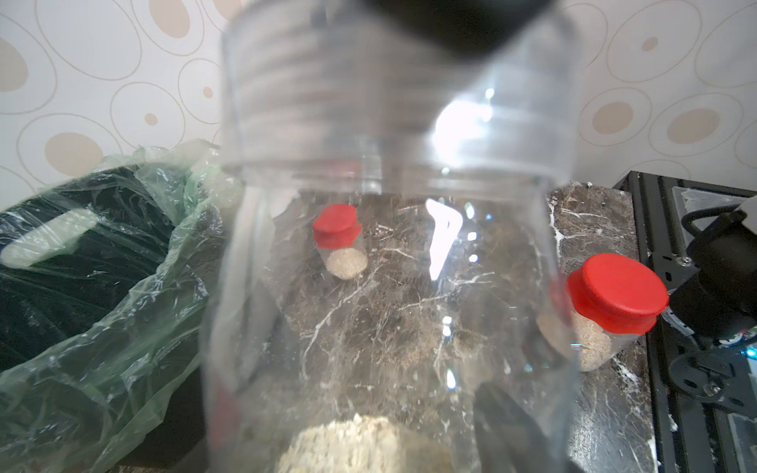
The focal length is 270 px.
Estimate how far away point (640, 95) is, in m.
0.467
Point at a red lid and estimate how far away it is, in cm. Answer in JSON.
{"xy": [619, 294], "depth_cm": 23.9}
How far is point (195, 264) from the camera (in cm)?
15.9
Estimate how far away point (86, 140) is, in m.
0.389
